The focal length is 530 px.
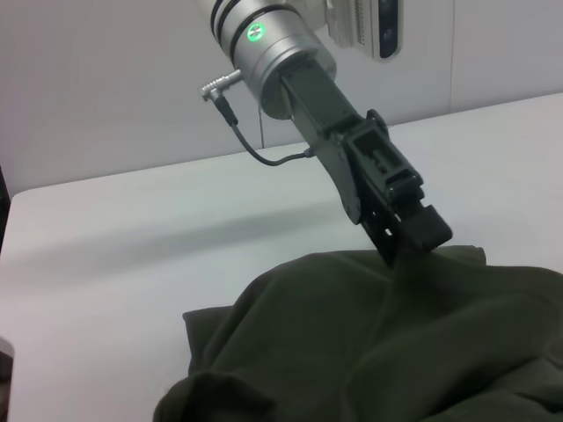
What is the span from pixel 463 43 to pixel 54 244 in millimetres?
816

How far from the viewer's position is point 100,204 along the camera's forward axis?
731mm

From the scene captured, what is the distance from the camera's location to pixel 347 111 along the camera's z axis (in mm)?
382

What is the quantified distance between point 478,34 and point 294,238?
27.13 inches

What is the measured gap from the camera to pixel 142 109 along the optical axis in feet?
2.761

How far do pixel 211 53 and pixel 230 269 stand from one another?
1.500 ft

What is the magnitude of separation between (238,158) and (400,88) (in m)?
0.351

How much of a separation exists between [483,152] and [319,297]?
537mm

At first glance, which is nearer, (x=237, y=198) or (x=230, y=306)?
(x=230, y=306)

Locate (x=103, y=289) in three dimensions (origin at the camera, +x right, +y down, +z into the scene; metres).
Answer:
(-0.173, 0.073, 0.506)

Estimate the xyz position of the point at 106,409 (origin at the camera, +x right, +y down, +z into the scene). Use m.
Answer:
(-0.119, 0.130, 0.353)

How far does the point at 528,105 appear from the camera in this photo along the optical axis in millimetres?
1079

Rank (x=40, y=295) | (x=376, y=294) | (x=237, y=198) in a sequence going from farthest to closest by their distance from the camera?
(x=237, y=198), (x=40, y=295), (x=376, y=294)

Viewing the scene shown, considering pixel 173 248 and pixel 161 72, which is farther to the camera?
pixel 161 72

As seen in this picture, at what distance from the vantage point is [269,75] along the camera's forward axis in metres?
0.409

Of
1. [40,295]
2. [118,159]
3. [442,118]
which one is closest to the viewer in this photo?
[40,295]

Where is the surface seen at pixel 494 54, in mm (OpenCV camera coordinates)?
(412, -313, 1065)

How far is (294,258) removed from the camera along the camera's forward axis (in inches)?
20.99

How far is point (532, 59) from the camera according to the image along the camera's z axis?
110.5cm

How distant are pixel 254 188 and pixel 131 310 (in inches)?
12.50

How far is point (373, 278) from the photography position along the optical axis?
0.385 meters

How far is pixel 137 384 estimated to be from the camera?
0.373 meters

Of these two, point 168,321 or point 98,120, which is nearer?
point 168,321
